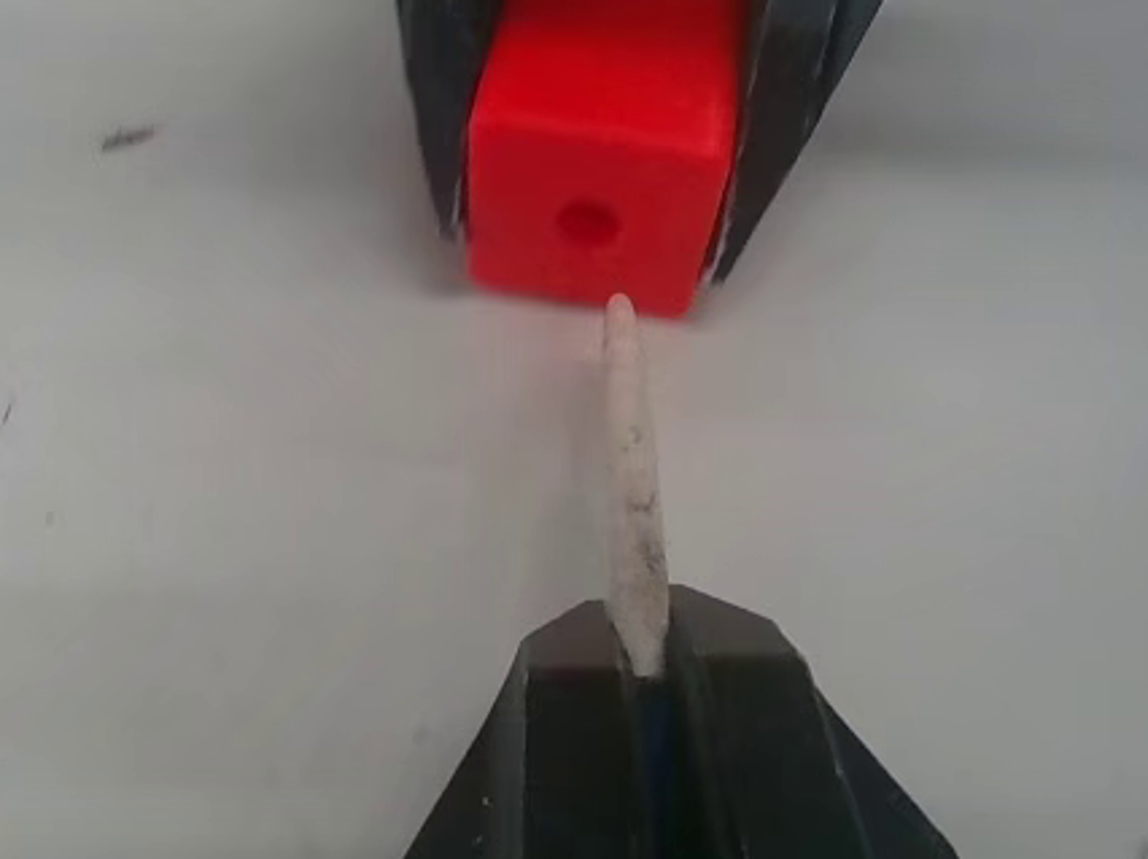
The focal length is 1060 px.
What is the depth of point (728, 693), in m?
0.074
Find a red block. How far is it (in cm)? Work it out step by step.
Pixel: (604, 117)
Opposite edges: (471, 113), (732, 155)
Apparent size = √((732 − 471)² + (155 − 113)²) = 264 px
Real size ≈ 3.0 cm
Depth = focal length × real size / apparent size = 1060 × 3.0 / 264 = 12.0 cm
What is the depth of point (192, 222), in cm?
15.0
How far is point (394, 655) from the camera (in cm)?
12.1
